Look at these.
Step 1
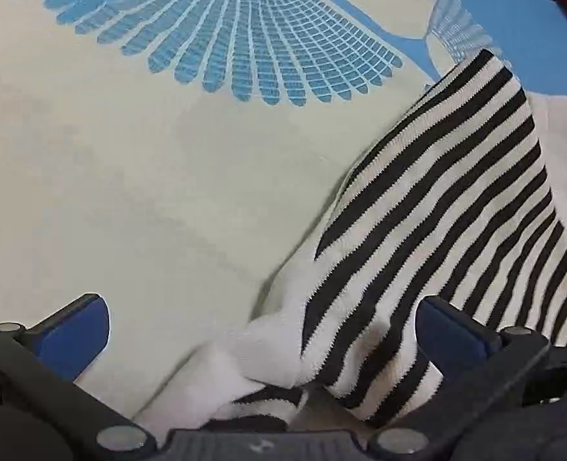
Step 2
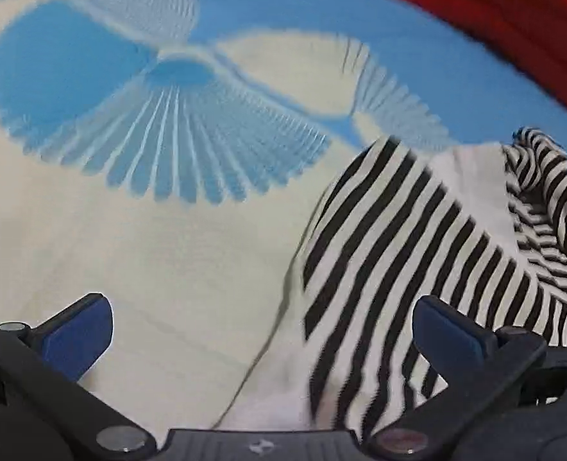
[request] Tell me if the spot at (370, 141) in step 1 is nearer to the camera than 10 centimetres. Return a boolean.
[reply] False
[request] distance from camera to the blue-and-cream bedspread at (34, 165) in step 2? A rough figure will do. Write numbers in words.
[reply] Twenty-five centimetres.
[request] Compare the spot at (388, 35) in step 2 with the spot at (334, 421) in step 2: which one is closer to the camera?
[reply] The spot at (334, 421) in step 2.
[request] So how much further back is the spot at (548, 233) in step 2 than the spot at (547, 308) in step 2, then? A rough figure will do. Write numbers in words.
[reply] Seven centimetres.
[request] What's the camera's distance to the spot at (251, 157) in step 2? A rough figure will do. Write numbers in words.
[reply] Thirty-two centimetres.
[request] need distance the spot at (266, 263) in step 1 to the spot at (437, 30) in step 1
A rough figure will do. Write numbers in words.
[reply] Twenty-seven centimetres.
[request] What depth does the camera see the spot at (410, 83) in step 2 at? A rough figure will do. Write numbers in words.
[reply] Forty-nine centimetres.
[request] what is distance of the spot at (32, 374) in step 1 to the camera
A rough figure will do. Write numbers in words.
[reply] Eight centimetres.
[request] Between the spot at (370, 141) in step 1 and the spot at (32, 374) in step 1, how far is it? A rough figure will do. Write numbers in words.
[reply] Twenty-two centimetres.
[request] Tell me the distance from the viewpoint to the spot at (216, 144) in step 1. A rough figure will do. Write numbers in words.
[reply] Twenty-two centimetres.
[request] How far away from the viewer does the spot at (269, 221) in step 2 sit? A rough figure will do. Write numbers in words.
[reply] Thirty centimetres.
